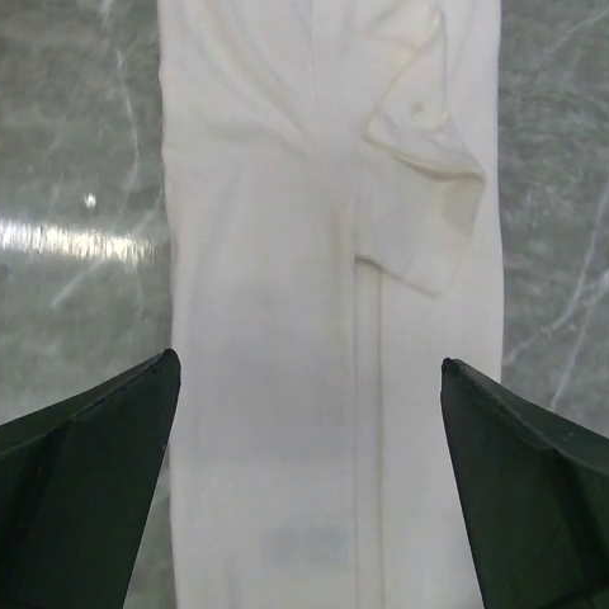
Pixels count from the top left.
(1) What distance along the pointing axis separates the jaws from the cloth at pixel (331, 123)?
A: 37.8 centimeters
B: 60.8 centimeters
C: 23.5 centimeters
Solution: C: 23.5 centimeters
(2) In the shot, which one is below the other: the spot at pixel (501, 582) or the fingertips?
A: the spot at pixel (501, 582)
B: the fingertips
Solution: A: the spot at pixel (501, 582)
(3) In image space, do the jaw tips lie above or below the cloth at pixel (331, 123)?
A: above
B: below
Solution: B: below
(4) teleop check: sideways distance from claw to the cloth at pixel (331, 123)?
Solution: Right by 0.5 centimeters
